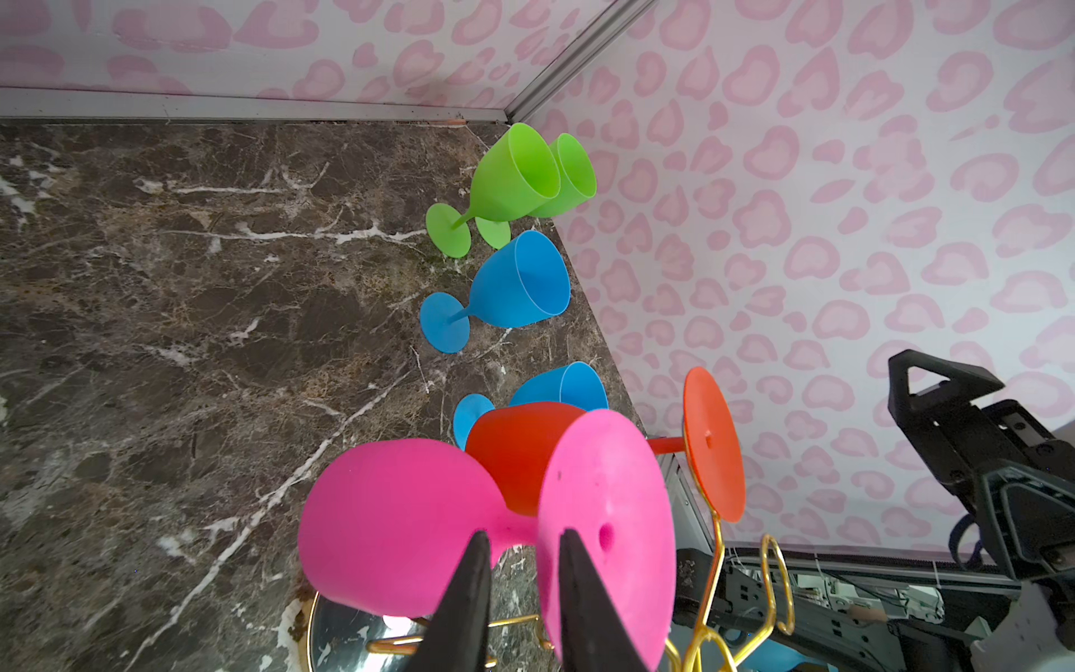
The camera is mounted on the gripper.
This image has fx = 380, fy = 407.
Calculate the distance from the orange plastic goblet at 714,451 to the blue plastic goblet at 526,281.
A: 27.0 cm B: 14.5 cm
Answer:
A
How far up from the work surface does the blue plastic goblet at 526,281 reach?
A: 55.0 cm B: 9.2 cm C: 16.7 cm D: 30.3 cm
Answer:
C
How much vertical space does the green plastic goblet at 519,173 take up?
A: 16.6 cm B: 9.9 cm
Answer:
A
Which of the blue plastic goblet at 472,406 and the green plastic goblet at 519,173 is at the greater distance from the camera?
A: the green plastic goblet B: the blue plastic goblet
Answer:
B
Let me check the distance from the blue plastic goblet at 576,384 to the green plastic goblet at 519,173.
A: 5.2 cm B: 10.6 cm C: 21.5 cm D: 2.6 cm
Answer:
C
